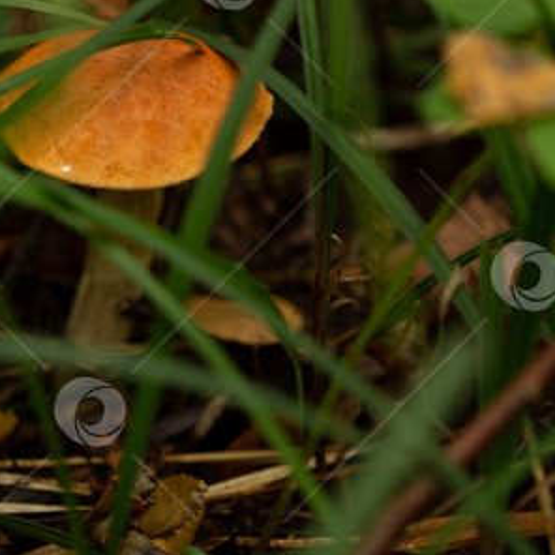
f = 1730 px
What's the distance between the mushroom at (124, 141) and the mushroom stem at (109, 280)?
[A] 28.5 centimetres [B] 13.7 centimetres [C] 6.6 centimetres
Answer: C
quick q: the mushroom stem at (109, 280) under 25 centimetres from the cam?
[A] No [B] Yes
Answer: A
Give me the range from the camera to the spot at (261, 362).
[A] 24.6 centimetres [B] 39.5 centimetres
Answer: B
